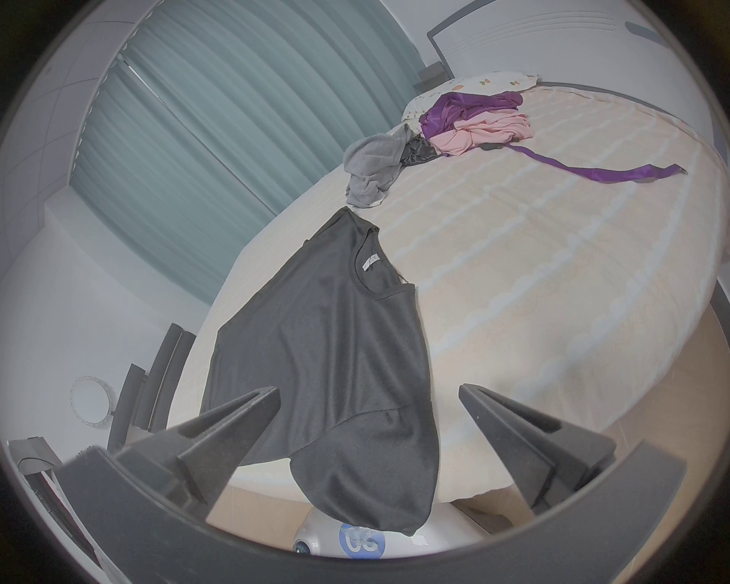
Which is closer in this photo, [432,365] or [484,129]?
[432,365]

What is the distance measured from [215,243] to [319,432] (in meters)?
2.16

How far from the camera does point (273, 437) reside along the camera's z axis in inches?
8.53

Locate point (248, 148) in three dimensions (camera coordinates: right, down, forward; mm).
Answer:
(-898, -1106, 1165)

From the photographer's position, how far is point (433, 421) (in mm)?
140

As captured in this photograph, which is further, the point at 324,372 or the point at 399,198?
the point at 399,198

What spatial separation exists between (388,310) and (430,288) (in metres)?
0.06

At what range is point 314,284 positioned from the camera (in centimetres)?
37.3

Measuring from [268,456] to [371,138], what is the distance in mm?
682

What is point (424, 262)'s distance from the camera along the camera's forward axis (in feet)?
0.83

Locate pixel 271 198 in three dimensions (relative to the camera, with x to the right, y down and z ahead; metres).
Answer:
(-0.793, -0.794, 1.480)

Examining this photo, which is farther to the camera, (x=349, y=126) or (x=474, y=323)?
(x=349, y=126)

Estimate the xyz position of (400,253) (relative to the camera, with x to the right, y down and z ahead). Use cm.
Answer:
(5.3, -5.8, 29.0)

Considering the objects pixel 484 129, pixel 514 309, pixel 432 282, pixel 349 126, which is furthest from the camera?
pixel 349 126

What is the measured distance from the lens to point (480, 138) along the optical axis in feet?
1.05

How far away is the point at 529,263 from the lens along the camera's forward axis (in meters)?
0.17

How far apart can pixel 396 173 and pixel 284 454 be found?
615 mm

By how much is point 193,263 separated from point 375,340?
2.47 meters

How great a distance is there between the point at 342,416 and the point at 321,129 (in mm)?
1689

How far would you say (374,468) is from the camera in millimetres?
137

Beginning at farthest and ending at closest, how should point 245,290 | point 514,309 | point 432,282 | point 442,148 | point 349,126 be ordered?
1. point 349,126
2. point 245,290
3. point 442,148
4. point 432,282
5. point 514,309

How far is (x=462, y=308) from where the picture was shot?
18.8 cm

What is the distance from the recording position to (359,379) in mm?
202
